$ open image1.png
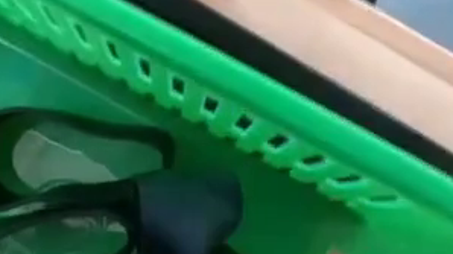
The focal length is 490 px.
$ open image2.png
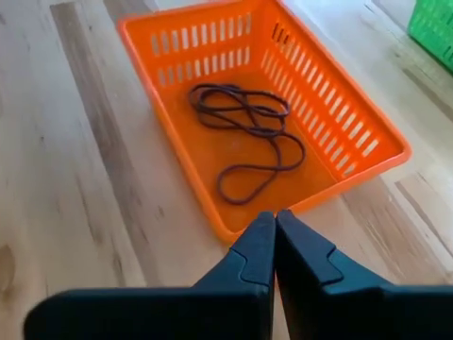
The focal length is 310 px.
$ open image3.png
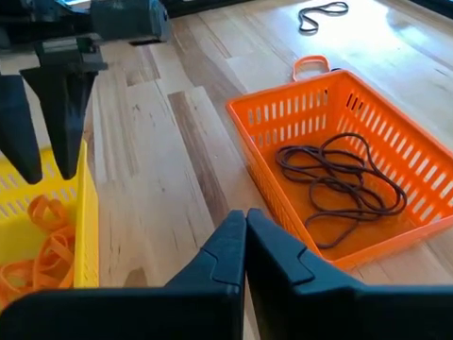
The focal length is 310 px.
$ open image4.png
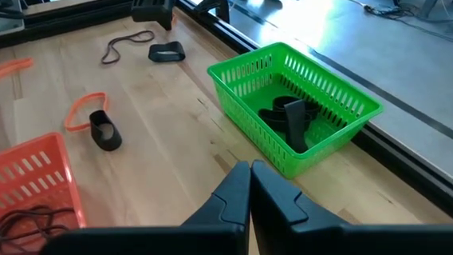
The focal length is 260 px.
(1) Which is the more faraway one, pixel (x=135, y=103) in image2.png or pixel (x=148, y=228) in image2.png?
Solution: It's pixel (x=135, y=103) in image2.png.
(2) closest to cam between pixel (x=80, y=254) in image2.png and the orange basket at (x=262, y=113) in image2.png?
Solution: Pixel (x=80, y=254) in image2.png is nearer.
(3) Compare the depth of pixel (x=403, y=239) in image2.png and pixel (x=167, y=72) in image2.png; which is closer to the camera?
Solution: Going with pixel (x=403, y=239) in image2.png.
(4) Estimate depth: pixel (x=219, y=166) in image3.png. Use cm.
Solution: About 27.7 cm from the camera.
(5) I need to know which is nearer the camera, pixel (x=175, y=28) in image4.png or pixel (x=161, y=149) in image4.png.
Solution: Pixel (x=161, y=149) in image4.png is the nearer one.
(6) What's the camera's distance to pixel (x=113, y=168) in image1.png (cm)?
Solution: 12.2 cm from the camera.
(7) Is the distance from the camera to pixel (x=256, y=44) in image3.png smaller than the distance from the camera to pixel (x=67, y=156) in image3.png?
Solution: no
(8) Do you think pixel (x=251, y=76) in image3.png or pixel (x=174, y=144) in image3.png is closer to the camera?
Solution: Pixel (x=174, y=144) in image3.png is nearer.
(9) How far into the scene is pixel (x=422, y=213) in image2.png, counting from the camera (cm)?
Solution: 20.0 cm from the camera.
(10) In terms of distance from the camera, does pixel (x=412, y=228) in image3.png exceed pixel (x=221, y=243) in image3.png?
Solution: yes
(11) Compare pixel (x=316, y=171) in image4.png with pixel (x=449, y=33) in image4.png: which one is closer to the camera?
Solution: Pixel (x=316, y=171) in image4.png, by the look of it.
